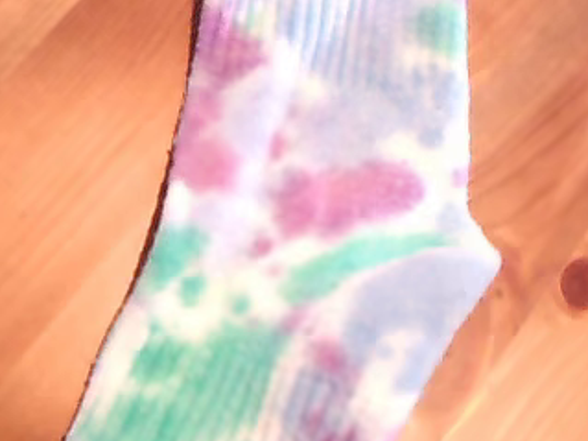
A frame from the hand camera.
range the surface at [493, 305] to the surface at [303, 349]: 6.0 centimeters.
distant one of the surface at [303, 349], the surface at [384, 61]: The surface at [384, 61].
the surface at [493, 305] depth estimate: 21.7 centimeters.
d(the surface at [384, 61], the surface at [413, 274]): 5.9 centimeters.
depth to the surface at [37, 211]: 20.0 centimeters.
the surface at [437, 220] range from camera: 20.7 centimeters.
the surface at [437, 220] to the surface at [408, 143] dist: 2.1 centimeters.
